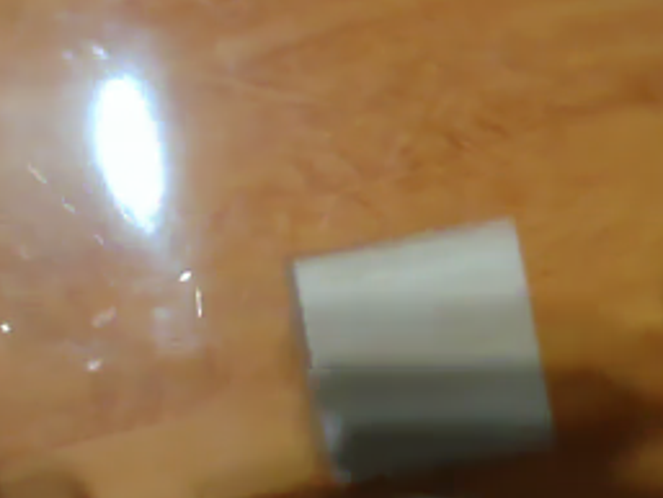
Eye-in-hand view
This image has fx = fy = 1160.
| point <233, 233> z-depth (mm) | 362 |
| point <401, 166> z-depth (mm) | 368 |
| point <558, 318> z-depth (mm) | 374 |
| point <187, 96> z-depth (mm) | 361 |
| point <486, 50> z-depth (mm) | 371 |
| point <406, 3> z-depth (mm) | 369 |
